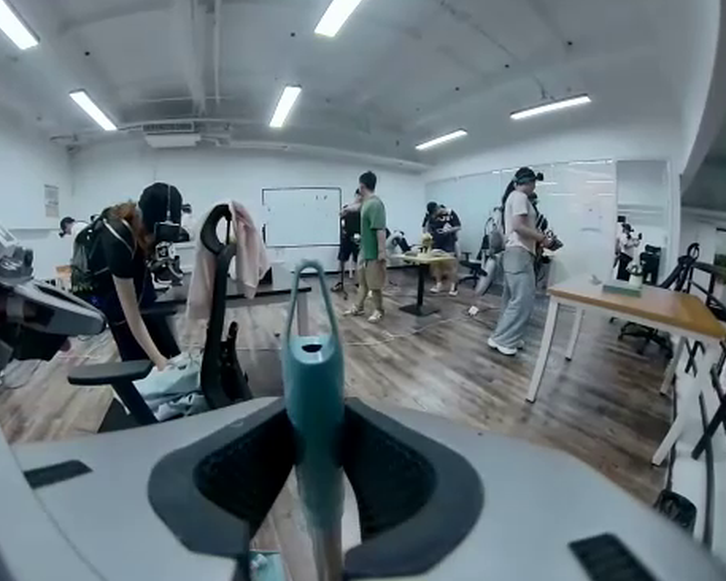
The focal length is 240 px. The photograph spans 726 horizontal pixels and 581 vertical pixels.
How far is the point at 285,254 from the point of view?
4.716 m

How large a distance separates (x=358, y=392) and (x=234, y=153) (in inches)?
195.85

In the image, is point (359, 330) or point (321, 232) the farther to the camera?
point (321, 232)

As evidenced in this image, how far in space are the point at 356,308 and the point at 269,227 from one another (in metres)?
1.818

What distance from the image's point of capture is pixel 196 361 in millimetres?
727

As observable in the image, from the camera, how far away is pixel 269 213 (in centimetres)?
335.4

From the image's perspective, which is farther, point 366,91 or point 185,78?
point 366,91

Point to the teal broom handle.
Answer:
(312, 356)

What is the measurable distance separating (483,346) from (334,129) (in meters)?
4.777

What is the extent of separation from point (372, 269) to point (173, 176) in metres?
4.304

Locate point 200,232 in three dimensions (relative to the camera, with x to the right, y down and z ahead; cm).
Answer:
(-46.0, -16.7, 58.1)

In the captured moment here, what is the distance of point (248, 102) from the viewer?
3.438 metres

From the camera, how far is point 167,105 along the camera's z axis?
8.765 feet

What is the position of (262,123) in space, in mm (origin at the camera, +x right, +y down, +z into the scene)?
(-1664, -2962, 3438)

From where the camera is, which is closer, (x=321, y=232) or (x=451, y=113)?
(x=321, y=232)

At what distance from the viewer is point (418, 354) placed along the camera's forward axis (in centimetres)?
210.2

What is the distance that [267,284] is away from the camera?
129.5 centimetres

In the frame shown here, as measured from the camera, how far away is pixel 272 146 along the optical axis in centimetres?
409.0
